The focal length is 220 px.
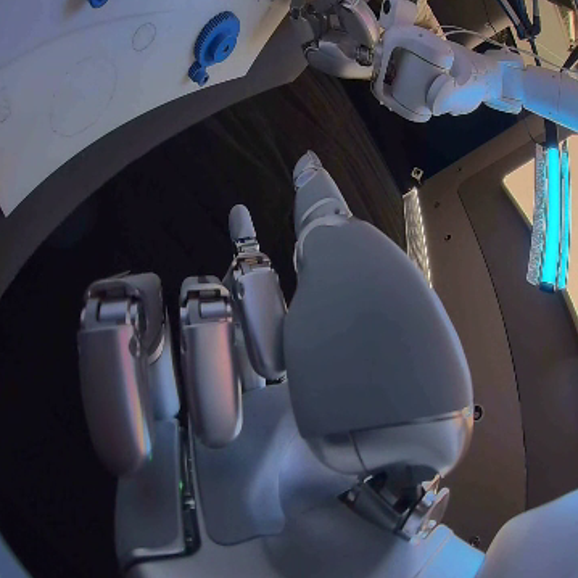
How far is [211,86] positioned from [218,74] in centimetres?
3.2

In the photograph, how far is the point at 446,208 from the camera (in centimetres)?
193.9

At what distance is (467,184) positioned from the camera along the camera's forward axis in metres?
1.830

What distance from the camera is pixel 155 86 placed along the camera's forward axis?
0.165m

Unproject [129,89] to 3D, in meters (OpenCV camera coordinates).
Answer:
(-0.155, -0.144, 0.136)

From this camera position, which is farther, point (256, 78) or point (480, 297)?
point (480, 297)

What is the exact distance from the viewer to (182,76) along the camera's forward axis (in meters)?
0.189

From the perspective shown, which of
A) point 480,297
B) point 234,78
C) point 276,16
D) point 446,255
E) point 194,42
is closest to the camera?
point 194,42

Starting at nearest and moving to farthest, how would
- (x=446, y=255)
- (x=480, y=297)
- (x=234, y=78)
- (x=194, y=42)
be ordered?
(x=194, y=42) < (x=234, y=78) < (x=480, y=297) < (x=446, y=255)

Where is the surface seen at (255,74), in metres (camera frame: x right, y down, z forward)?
(-0.078, -0.365, 0.369)

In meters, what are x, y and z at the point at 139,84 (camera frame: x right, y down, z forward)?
(-0.150, -0.153, 0.142)

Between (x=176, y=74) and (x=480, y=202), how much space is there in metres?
2.557

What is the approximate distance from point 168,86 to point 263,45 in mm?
195

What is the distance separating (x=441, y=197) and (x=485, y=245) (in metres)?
0.916

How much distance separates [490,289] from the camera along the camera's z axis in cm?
121.1

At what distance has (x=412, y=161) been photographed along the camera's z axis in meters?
2.395

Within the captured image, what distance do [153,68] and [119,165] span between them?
0.132 metres

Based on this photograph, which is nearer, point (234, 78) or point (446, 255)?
point (234, 78)

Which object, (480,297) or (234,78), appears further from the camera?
(480,297)

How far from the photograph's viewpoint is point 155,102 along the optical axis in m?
0.186

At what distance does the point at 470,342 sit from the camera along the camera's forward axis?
46.47 inches

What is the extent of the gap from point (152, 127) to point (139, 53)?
5.31 inches

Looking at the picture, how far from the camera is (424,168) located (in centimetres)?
238.4
